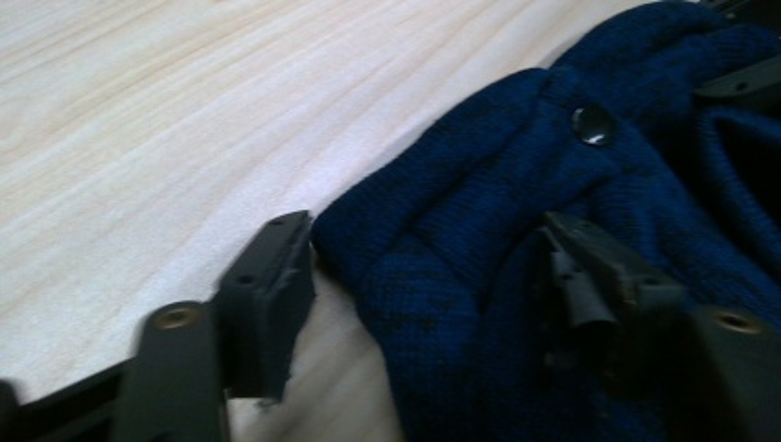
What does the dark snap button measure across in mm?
11 mm
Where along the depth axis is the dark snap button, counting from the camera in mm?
100 mm
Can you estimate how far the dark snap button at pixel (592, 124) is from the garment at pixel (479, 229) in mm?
43 mm
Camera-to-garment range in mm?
87 mm
